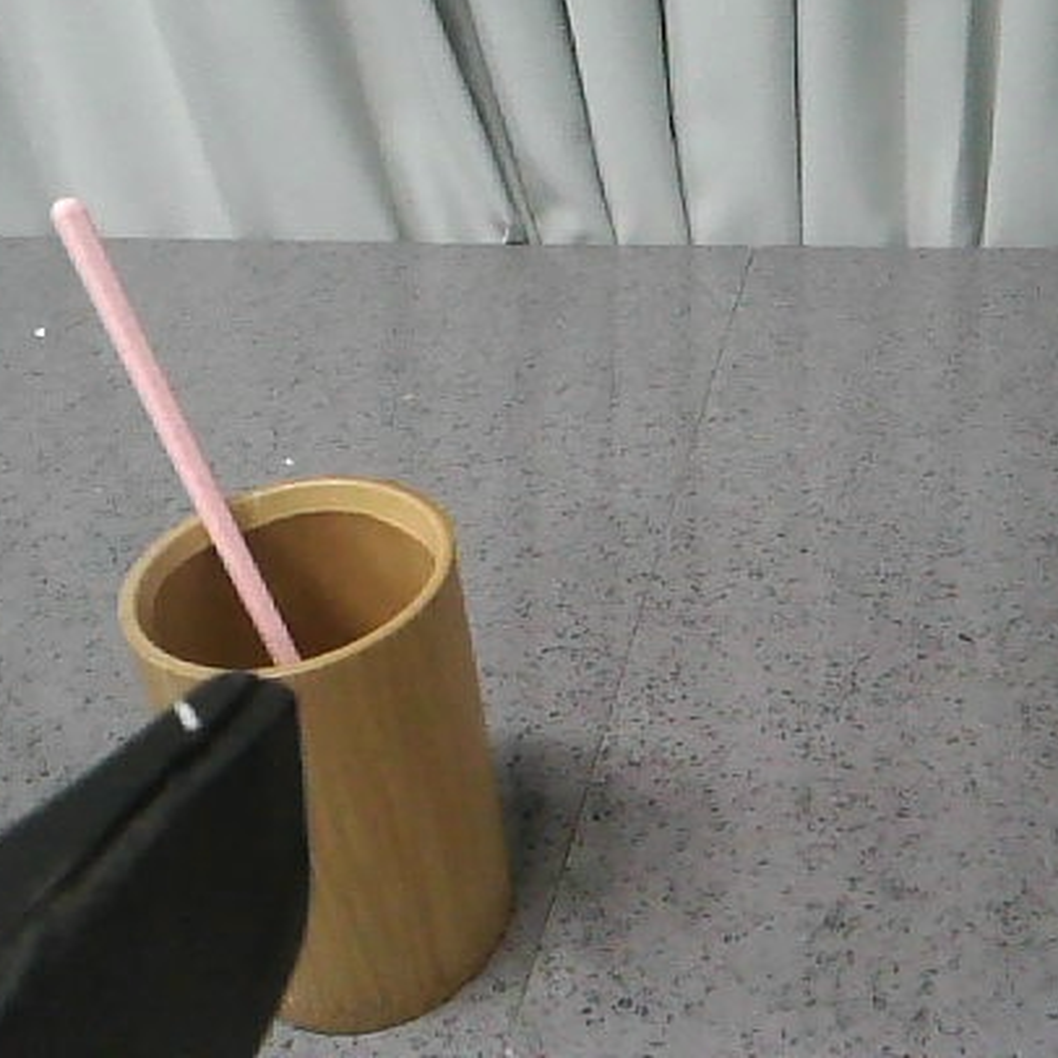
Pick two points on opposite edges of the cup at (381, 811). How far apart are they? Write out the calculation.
Actual size ≈ 15.0 cm
Edge pixels: (253, 491), (453, 992)
Size in the image = √((453 − 253)² + (992 − 491)²) = 539 px
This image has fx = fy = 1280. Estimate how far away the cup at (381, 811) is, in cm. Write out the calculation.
Distance from the camera = focal length × actual size / size in the image = 1280 × 15.0 / 539 = 35.6 cm
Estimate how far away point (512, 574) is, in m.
0.528
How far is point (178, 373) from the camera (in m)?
0.703
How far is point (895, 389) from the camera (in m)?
0.636
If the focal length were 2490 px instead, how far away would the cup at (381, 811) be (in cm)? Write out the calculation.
Distance from the camera = focal length × actual size / size in the image = 2490 × 15.0 / 539 = 69.3 cm
